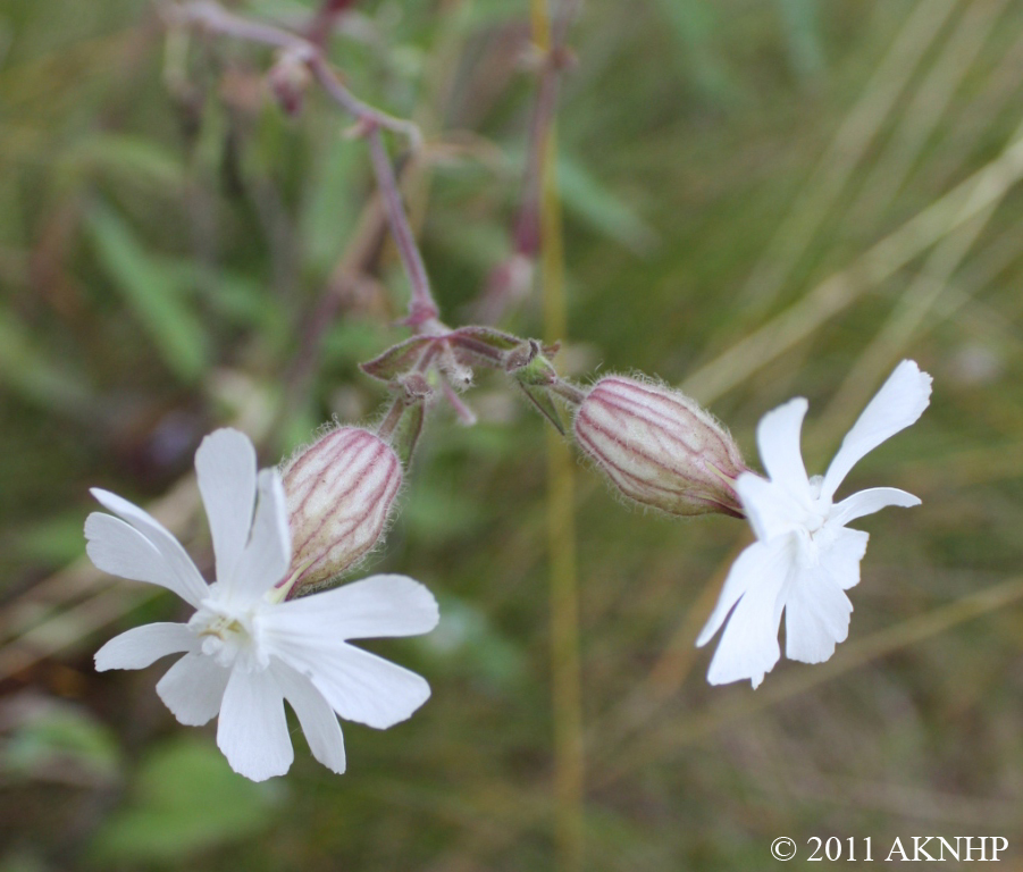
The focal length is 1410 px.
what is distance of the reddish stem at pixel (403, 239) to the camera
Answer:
Approx. 5.3 inches.
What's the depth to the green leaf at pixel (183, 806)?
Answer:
Approx. 7.7 inches.
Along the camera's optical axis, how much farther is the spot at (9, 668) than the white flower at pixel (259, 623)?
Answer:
Approx. 3.3 inches.
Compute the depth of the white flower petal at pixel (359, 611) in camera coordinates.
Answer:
Approx. 4.2 inches.
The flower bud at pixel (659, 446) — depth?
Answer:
Approx. 4.7 inches.
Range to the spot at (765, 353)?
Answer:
Approx. 8.6 inches.
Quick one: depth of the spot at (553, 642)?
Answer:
Approx. 8.7 inches.
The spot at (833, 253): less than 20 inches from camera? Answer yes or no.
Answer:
Yes.
